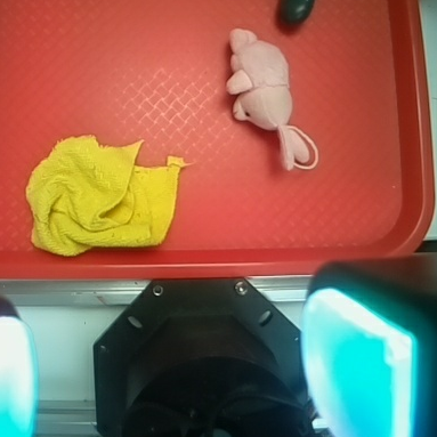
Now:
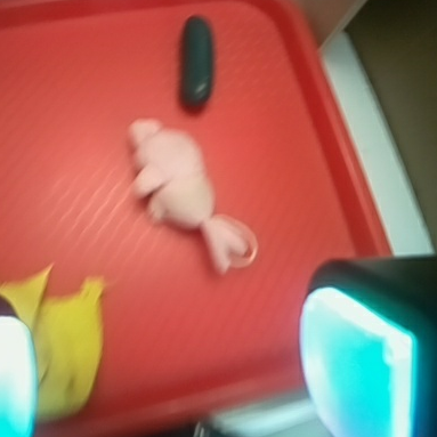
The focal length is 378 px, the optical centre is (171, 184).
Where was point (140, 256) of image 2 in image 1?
[218, 146]
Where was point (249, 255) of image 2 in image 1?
[309, 164]
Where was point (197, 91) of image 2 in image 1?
[296, 12]
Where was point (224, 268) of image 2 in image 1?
[287, 169]
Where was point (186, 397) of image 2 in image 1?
[234, 263]
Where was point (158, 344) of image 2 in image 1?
[218, 218]
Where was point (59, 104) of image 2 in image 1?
[170, 1]
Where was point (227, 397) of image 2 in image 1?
[266, 270]
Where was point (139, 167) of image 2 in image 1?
[233, 70]
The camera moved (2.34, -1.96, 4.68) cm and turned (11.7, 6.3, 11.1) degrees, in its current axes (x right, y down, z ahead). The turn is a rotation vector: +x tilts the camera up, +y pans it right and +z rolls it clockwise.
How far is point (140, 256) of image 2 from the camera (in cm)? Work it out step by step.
In image 1: (218, 146)
Lens distortion: small
Corrected for the turn = (218, 146) rotated by (-11.7, -6.3, -11.1) degrees = (176, 219)
Parallax in y = 219 - 256 = -37 px
Pixels from centre = 219 - 184 = 35 px
Depth = (focal length * move down - pixels from centre * move ahead) / parallax = (378 * (-1.96) - 35 * 4.68) / (-37) = (-740.88 - 163.8) / (-37) = -904.68 / (-37) = 24.5 cm
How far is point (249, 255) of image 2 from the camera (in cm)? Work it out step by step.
In image 1: (309, 164)
Lens distortion: small
Corrected for the turn = (309, 164) rotated by (-11.7, -6.3, -11.1) degrees = (265, 219)
Parallax in y = 219 - 255 = -36 px
Pixels from centre = 219 - 184 = 35 px
Depth = (focal length * move down - pixels from centre * move ahead) / parallax = (378 * (-1.96) - 35 * 4.68) / (-36) = (-740.88 - 163.8) / (-36) = -904.68 / (-36) = 25.1 cm
